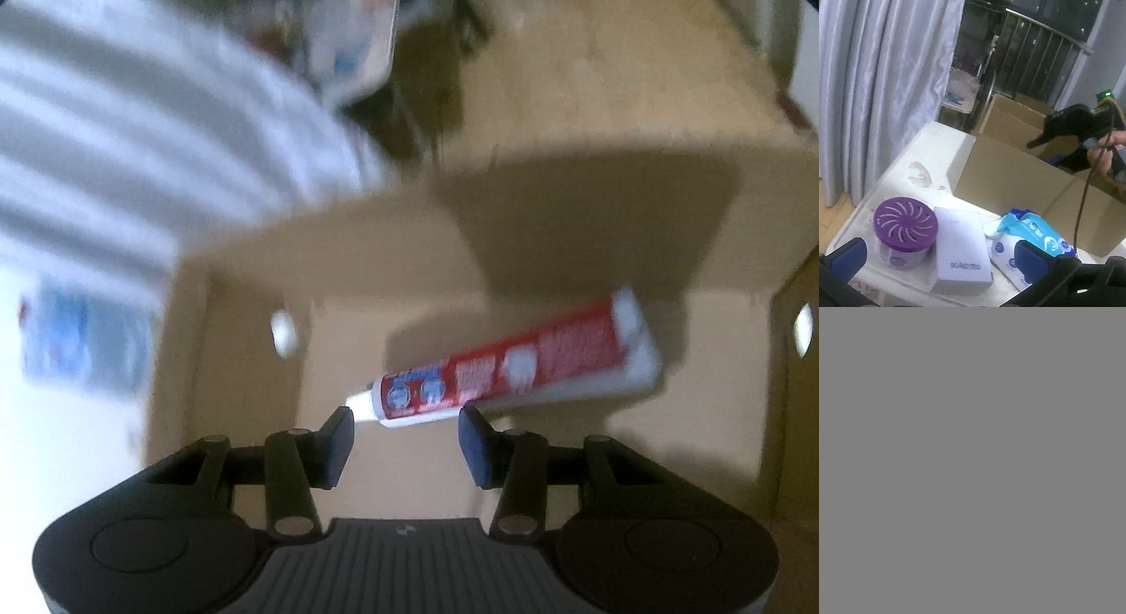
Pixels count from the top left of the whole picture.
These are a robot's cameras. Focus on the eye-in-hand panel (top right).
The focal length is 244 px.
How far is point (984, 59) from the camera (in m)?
1.26
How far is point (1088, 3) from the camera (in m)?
1.38
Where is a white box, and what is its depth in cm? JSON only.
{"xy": [961, 249], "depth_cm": 23.1}
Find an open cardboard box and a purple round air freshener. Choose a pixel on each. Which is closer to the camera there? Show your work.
Open cardboard box: pixel (1020, 179), depth ≈ 29.7 cm
Purple round air freshener: pixel (904, 230), depth ≈ 21.9 cm
Comparison: 21.9 < 29.7
Closer: purple round air freshener
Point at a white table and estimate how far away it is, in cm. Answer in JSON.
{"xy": [927, 154], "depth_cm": 40.2}
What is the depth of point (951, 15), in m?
0.59
